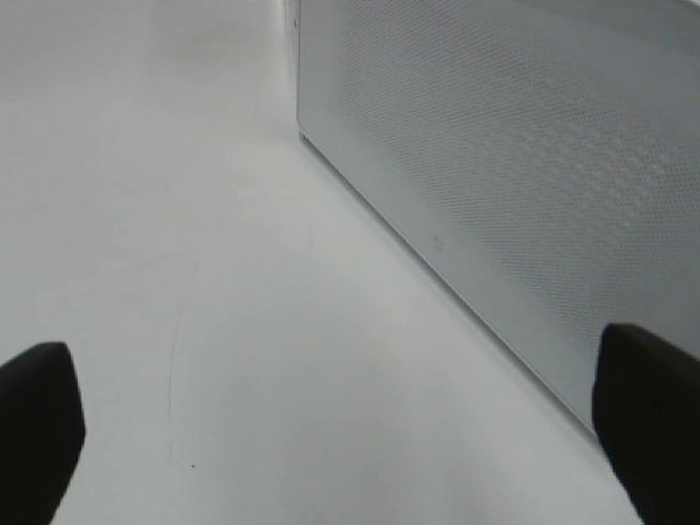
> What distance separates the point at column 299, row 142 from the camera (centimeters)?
The depth is 54.4 centimeters.
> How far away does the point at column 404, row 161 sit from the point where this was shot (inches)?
It's roughly 16.9 inches from the lens.
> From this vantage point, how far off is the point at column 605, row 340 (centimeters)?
About 12.0 centimeters.
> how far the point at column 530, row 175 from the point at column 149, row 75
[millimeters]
Looks like 394 millimeters.
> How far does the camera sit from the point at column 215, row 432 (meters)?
0.383 meters.
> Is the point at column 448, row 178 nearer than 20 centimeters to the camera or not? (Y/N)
N.
